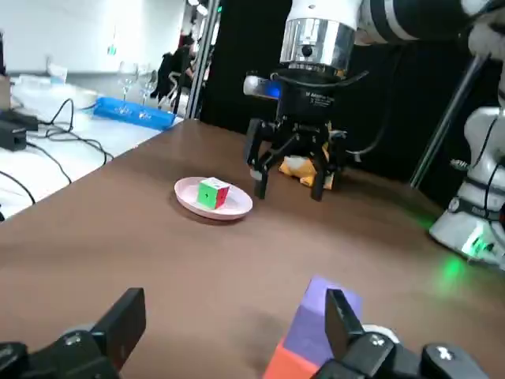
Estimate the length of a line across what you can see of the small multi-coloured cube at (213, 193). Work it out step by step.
Physical size ≈ 6.4 cm
Edge pixels: (199, 188), (225, 198)
Size in the image = √((225 - 199)² + (198 - 188)²) = 28 px
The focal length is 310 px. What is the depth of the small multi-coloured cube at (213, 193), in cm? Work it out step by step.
Distance = focal length · physical size / size in the image = 310 · 6.4 / 28 = 70.9 cm
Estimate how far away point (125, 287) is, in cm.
41.3
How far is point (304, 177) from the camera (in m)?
1.049
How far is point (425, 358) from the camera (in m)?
0.092
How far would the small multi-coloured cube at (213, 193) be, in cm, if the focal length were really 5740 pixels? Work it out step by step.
Distance = focal length · physical size / size in the image = 5740 · 6.4 / 28 = 1312.0 cm
